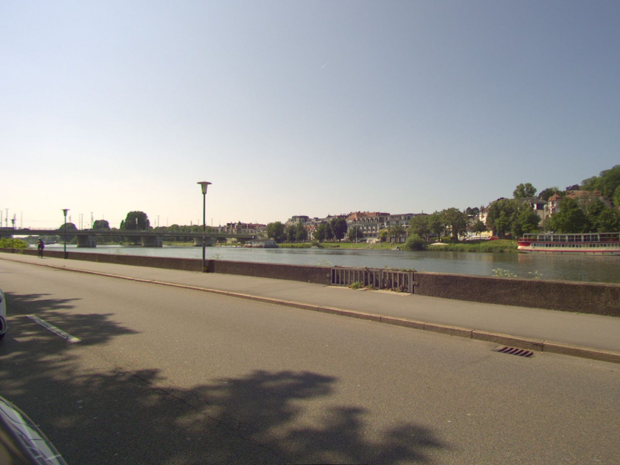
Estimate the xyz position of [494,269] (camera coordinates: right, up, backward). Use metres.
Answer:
(4.82, -0.95, -9.89)

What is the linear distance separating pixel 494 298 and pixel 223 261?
1150 cm

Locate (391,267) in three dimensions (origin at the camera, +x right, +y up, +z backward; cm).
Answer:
(233, -97, -1084)

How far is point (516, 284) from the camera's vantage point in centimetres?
842

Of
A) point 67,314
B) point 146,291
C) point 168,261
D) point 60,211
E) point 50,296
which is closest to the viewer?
point 67,314

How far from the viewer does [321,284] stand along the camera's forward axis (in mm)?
12576

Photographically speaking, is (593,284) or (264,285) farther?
(264,285)

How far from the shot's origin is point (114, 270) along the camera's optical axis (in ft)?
67.0

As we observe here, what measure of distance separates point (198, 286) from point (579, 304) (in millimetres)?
10443

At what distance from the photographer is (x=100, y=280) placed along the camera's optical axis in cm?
1613

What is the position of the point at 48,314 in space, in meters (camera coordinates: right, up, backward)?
(-5.23, -1.60, -8.01)

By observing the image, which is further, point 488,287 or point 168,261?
point 168,261

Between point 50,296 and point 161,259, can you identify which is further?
point 161,259

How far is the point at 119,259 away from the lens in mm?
24578

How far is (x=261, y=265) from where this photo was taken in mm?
14756

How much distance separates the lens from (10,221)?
47.2 m

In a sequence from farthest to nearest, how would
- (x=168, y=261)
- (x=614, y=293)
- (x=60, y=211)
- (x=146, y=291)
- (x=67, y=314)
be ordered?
(x=60, y=211)
(x=168, y=261)
(x=146, y=291)
(x=67, y=314)
(x=614, y=293)

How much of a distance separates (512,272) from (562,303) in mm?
2020

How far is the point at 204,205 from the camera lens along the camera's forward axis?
17.6 m

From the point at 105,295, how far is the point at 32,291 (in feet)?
9.64

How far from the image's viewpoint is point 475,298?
903 cm

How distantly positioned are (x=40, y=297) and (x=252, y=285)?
574cm

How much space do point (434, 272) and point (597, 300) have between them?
3644 mm
